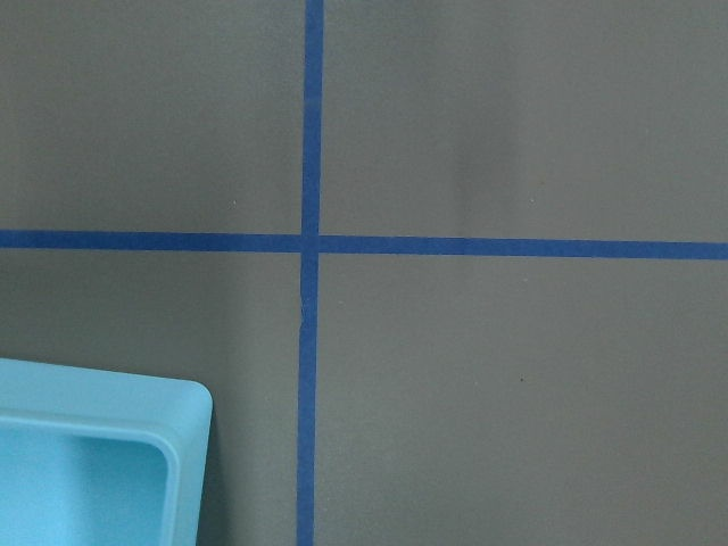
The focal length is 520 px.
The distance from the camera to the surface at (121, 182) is 11 in.
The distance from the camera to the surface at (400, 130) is 12 in.
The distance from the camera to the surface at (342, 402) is 12 in.
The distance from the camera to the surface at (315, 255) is 12 in.
